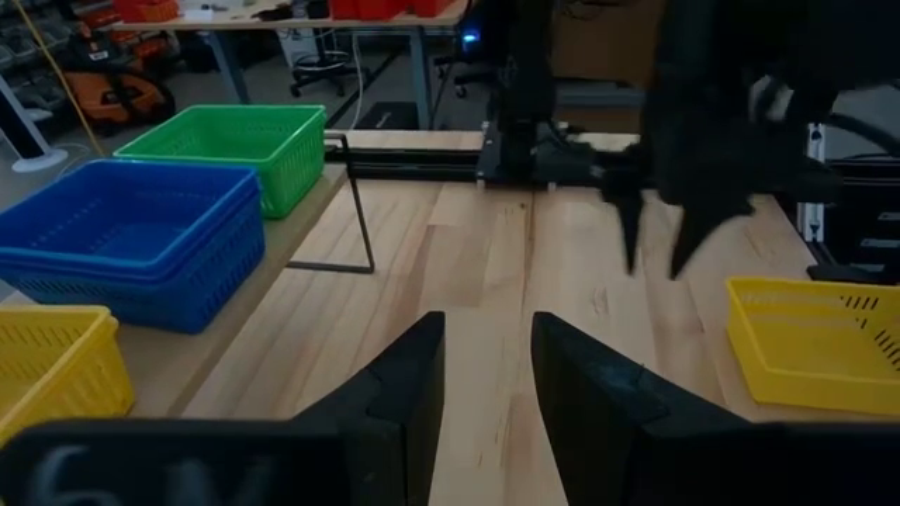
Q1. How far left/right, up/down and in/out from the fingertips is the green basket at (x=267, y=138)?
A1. left by 193 millimeters / up by 13 millimeters / forward by 361 millimeters

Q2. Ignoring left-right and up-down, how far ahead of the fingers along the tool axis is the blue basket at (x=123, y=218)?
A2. 256 millimeters

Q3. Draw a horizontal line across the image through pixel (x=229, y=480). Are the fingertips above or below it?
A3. above

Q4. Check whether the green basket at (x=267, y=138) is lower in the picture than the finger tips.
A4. no

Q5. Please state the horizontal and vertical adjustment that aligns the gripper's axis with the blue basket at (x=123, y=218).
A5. left by 278 millimeters / down by 39 millimeters

